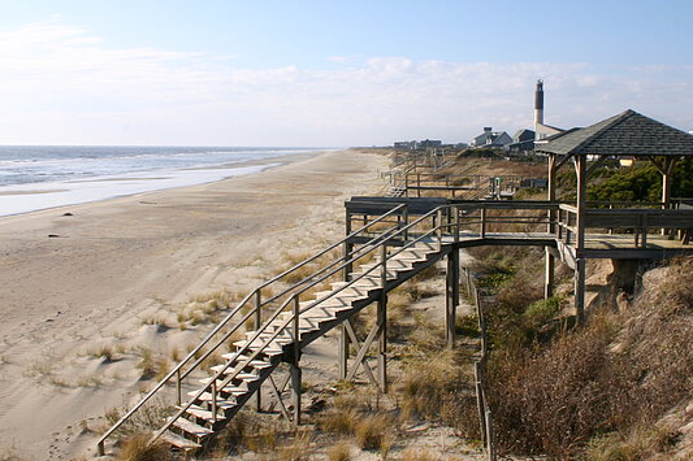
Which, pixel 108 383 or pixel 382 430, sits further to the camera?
pixel 108 383

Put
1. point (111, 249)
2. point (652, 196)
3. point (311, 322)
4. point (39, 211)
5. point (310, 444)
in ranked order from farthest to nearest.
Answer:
point (39, 211)
point (111, 249)
point (652, 196)
point (311, 322)
point (310, 444)

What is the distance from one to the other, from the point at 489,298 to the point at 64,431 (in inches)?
414

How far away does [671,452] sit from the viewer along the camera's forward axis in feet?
24.7

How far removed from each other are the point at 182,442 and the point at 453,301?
6363 mm

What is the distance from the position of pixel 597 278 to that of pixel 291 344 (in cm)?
766

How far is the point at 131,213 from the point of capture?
125 feet

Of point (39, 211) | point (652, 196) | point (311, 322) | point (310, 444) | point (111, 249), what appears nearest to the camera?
point (310, 444)

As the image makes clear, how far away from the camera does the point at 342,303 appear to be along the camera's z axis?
1217cm

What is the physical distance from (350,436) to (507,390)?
2423 mm

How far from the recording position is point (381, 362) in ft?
38.9

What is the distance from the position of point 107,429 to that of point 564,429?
22.0ft

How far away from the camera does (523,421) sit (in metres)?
8.97

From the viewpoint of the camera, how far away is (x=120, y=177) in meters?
77.5

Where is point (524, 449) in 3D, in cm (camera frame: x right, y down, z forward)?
(233, 286, 865)

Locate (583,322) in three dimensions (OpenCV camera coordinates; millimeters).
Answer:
(4748, 1849, 13077)

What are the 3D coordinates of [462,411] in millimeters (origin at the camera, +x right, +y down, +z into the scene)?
(1778, 2755, 10159)

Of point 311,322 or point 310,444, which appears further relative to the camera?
point 311,322

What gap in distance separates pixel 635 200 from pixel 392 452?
12.1m

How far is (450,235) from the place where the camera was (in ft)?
49.2

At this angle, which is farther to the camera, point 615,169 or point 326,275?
point 615,169

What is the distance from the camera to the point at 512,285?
17600mm

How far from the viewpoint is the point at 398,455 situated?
363 inches
